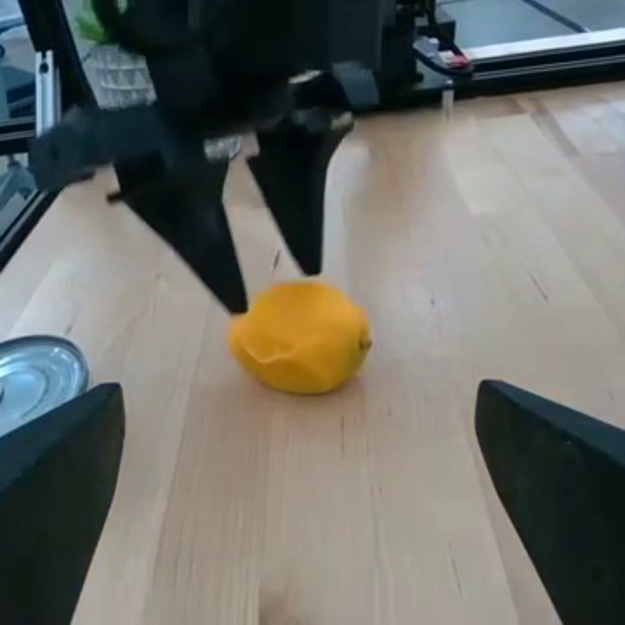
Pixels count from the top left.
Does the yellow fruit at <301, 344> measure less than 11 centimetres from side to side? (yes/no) yes
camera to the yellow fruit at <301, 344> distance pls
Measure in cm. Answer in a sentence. Measured from the camera, the yellow fruit at <301, 344> is 28.3 centimetres away.
